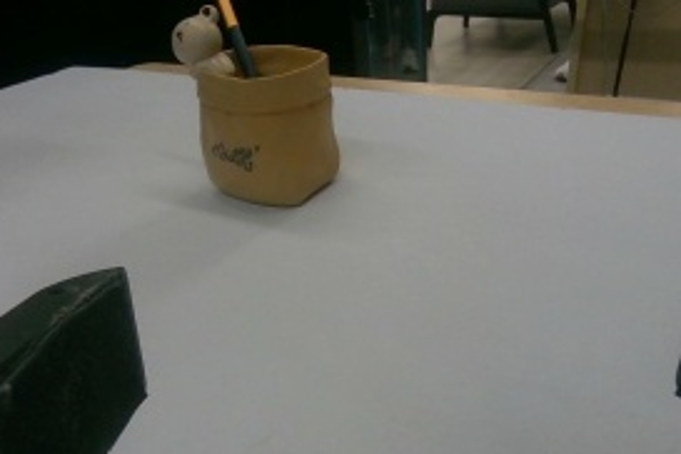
What's the camera's distance to the pot?
about 29.8 cm
What's the actual width across the pot?
about 8.0 cm
